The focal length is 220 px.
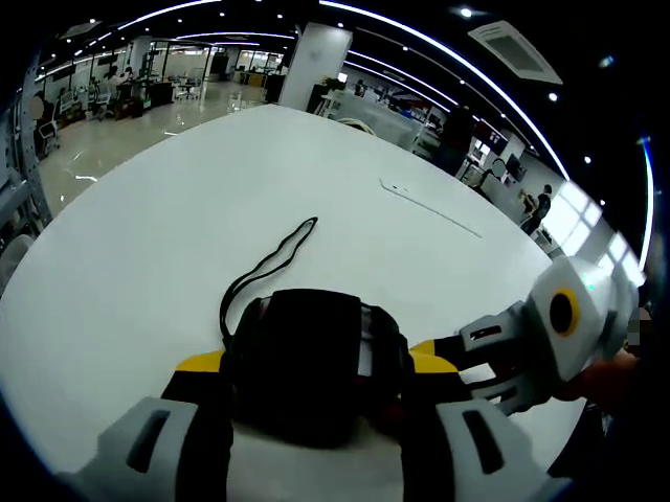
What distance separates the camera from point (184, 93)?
3097 millimetres

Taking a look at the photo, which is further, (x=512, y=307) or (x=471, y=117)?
(x=471, y=117)

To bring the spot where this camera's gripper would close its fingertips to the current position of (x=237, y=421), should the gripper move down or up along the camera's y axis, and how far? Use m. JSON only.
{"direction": "down", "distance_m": 0.043}

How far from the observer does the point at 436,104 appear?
426.1 cm

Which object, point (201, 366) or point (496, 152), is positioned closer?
point (201, 366)

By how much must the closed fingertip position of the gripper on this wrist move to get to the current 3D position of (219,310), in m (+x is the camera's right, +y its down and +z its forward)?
(-0.082, -0.017, 0.030)

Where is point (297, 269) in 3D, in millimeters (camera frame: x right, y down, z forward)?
(-26, 14, 198)

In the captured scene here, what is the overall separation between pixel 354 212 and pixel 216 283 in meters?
0.207

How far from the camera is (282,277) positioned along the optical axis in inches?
7.33

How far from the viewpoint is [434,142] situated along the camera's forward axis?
8.474ft

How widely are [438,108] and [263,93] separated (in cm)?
449.0

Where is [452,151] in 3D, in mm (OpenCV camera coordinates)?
(1551, -1271, 2179)

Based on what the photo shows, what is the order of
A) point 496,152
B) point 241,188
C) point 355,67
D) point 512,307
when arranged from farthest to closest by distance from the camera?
1. point 355,67
2. point 496,152
3. point 241,188
4. point 512,307

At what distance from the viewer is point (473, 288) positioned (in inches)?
11.02

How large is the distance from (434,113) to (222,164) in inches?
244.58

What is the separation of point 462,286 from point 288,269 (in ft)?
0.798

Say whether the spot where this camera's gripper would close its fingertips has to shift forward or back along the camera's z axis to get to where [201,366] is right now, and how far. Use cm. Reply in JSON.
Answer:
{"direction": "back", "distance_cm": 3.8}

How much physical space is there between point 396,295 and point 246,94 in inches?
226.04

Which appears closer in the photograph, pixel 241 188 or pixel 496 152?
pixel 241 188

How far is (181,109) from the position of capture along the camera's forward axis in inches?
106.27

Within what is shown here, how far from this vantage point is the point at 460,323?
21.7 centimetres

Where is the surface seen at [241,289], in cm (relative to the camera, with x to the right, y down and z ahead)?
(-6.5, 2.7, 15.8)

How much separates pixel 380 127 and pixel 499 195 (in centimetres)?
125.3

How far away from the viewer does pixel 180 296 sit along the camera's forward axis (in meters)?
0.139

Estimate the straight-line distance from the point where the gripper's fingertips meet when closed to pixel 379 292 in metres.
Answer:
0.110

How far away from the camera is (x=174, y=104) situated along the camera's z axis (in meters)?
2.908

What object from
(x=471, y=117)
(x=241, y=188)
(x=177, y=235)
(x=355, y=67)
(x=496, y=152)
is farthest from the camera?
(x=355, y=67)
